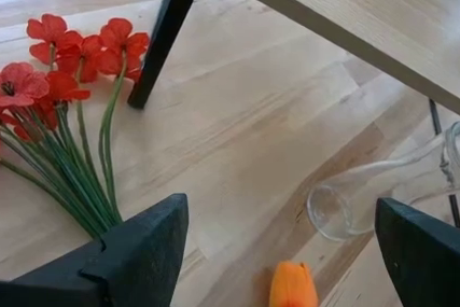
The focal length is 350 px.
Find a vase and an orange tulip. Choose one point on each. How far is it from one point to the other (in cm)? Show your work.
Vase: pixel (450, 166), depth ≈ 23.6 cm
Orange tulip: pixel (292, 291), depth ≈ 25.0 cm
Offset in the image plane ≈ 13.9 cm
Depth offset = 25.0 - 23.6 = 1.4 cm
Total distance = sqrt(offset in the image plane^2 + depth offset^2) = sqrt(13.9^2 + 1.4^2) = 14.0 cm
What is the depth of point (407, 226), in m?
0.089
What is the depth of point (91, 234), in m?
0.226
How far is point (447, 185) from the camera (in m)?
0.252
